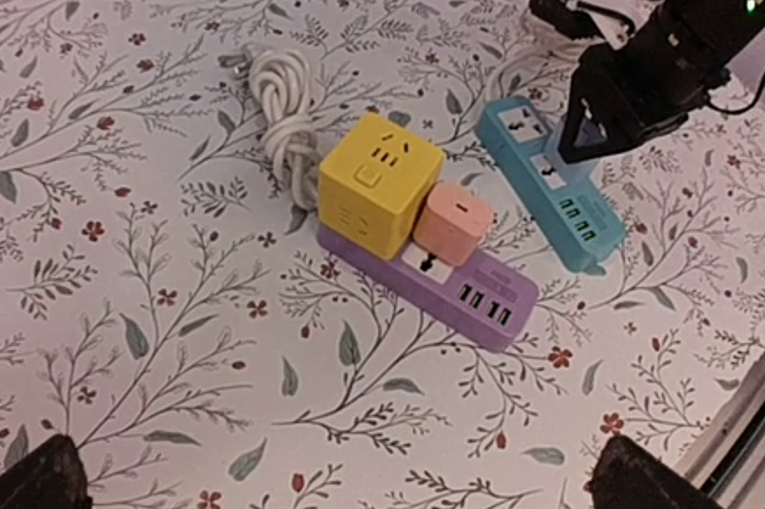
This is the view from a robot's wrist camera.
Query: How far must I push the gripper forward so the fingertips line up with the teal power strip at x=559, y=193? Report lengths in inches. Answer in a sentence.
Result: Looking down the gripper's axis, the fingertips are behind the teal power strip at x=559, y=193 by 13 inches.
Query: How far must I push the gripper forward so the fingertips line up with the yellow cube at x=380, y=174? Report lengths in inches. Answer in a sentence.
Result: Looking down the gripper's axis, the fingertips are behind the yellow cube at x=380, y=174 by 10 inches.
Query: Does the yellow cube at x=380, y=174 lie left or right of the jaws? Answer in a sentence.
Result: The side of the gripper that the yellow cube at x=380, y=174 is on is the right.
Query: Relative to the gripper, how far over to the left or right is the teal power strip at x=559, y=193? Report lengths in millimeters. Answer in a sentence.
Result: The side-to-side move that centers the gripper on the teal power strip at x=559, y=193 is 172 millimeters right.
